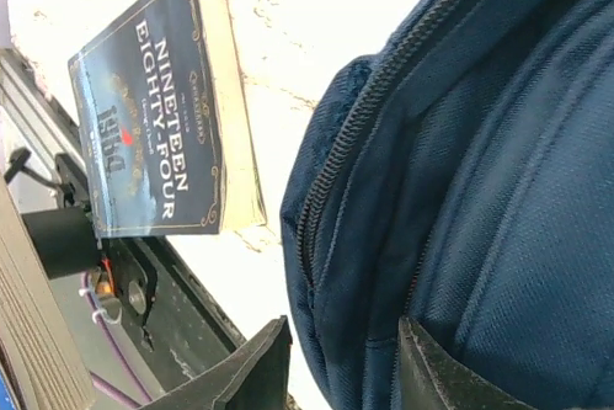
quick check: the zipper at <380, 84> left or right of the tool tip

My answer: right.

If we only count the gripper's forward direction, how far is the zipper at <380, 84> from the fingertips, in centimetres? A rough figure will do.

4 cm along the approach axis.

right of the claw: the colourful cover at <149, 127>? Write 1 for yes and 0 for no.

0

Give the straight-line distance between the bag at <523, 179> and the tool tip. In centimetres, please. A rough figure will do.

7 cm away.

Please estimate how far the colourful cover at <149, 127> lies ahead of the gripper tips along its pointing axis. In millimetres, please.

Approximately 190 mm.

